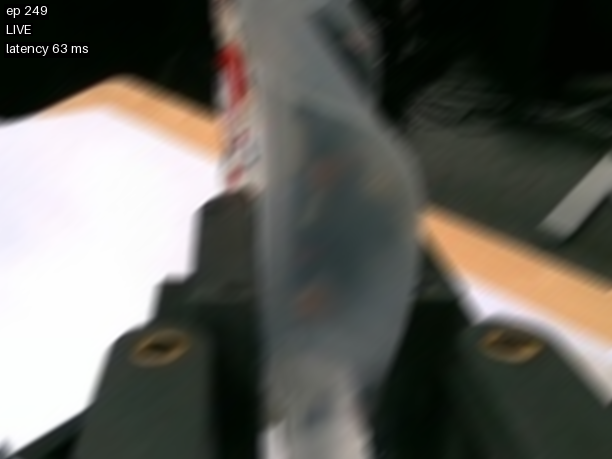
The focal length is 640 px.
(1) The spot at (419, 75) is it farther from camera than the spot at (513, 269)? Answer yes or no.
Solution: Yes.
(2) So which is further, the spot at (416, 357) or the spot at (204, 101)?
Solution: spot at (204, 101)
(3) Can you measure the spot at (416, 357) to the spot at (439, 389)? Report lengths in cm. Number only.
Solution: 0.5
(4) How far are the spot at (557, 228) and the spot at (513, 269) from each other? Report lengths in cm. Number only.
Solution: 107.7
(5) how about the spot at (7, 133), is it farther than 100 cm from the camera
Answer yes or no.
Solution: No.
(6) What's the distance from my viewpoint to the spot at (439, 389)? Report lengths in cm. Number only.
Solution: 8.2
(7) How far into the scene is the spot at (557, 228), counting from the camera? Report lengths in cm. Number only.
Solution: 149.5
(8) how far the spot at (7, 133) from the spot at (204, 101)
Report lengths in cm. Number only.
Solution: 110.3
